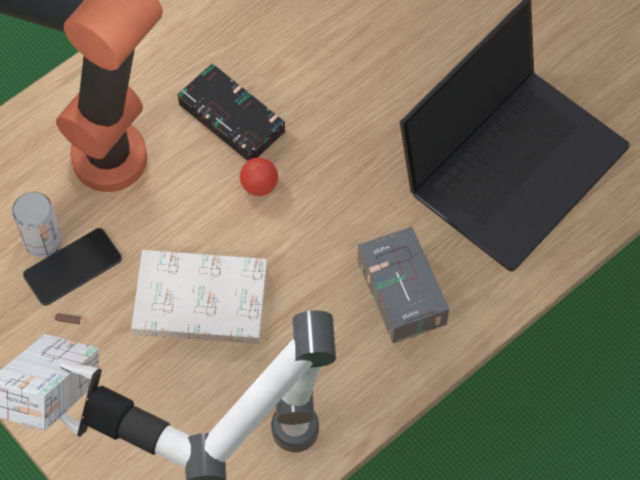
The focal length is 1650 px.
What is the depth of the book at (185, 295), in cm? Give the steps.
Actual size ≈ 21.1 cm
Endpoints: (136, 292), (262, 301)
Size in pixels = √((262 − 136)² + (301 − 292)²) = 126 px
Depth = focal length × actual size ÷ size in pixels = 1650 × 21.1 ÷ 126 = 276.3 cm
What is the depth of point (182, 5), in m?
3.02
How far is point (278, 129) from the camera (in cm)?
287.1
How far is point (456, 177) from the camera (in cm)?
285.2
